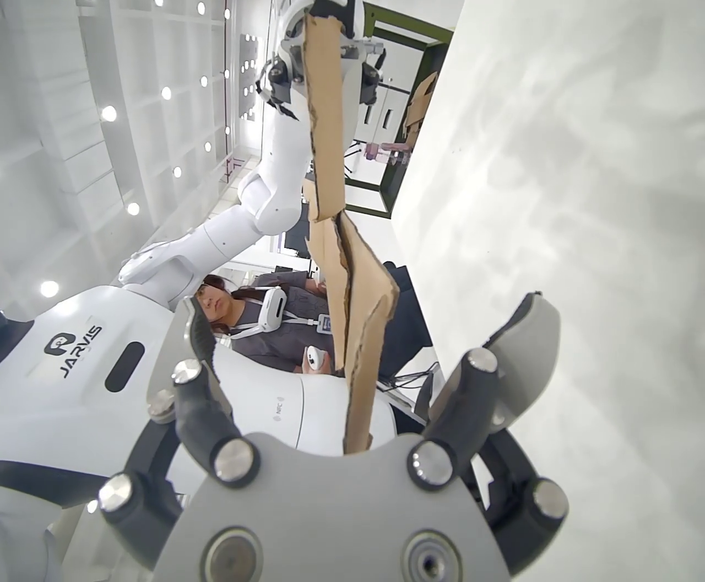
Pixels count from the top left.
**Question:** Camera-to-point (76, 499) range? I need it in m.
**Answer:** 0.29 meters

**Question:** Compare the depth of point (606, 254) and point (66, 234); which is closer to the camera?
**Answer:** point (606, 254)

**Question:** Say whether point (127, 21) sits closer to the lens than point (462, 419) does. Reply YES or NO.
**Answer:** NO

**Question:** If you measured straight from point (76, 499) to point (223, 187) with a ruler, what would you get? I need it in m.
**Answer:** 7.66 meters

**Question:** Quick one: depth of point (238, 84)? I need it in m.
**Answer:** 5.96 meters

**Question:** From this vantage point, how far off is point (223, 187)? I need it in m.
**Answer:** 6.86 meters

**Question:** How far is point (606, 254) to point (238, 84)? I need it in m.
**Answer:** 7.87 meters

